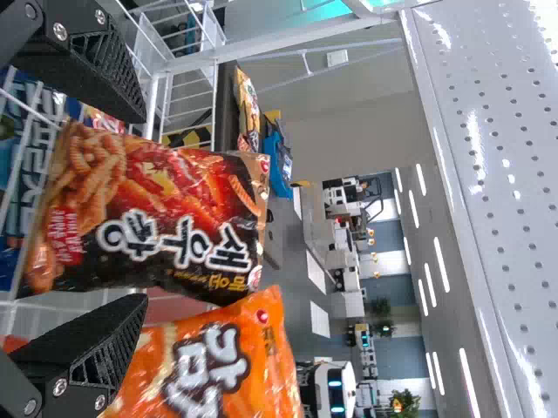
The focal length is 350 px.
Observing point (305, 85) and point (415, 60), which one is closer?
point (415, 60)

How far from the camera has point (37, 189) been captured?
0.343 metres

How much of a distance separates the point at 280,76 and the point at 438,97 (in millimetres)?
1832

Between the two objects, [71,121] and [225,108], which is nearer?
[71,121]

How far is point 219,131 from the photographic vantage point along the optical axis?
1.241 metres

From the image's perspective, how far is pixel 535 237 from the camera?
28.9cm

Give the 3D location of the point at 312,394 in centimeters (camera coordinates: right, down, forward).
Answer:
(33.0, 209.1, 379.9)

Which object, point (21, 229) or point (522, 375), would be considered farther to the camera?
point (21, 229)

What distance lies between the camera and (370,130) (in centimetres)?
209.8

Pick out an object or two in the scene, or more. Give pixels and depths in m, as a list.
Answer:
- blue bag [10, 161]: 0.342 m
- perforated white panel [497, 174]: 0.315 m
- orange snack bag [209, 370]: 0.268 m
- black-and-red snack bag [166, 209]: 0.301 m

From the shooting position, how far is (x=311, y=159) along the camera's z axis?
234.4cm

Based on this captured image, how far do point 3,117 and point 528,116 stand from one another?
52.4 cm

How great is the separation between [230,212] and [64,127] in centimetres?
17.1

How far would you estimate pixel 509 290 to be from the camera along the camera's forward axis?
28.0cm

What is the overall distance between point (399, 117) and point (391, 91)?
0.203 m

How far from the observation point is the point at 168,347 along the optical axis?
264 millimetres

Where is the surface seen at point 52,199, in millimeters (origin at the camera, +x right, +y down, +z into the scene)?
(-191, -6, 283)

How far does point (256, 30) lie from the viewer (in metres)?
2.281
